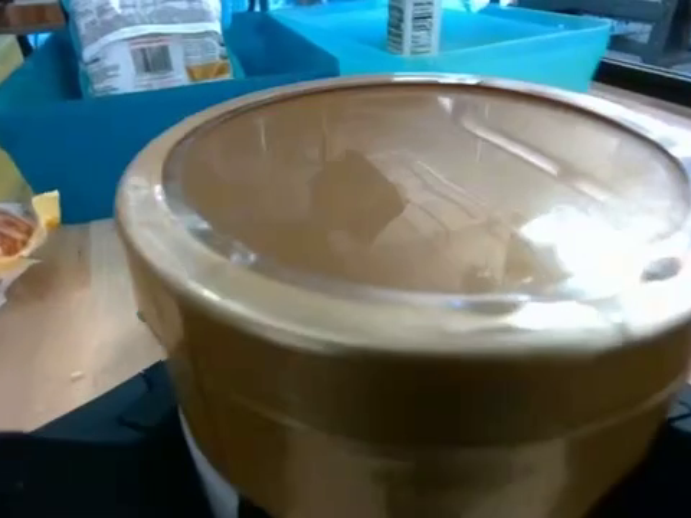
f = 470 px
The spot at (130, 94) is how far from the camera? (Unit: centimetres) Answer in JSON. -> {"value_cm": 22.6}
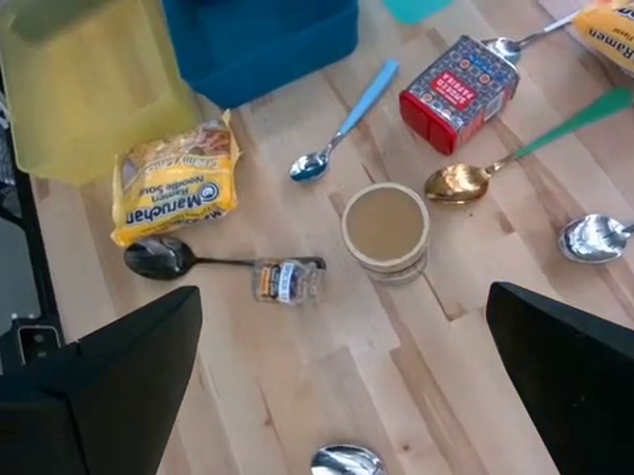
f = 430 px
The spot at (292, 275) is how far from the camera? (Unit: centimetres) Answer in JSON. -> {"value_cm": 36.9}
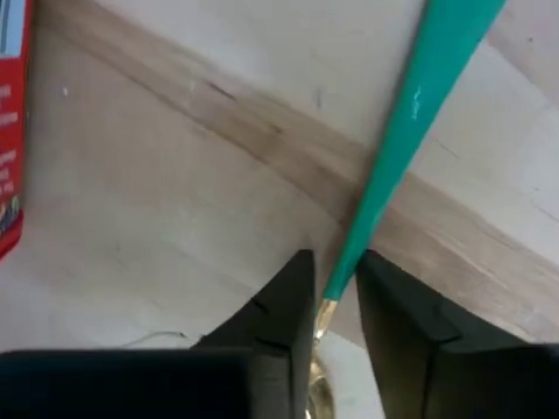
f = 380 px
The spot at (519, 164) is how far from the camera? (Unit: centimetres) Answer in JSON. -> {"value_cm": 6.7}
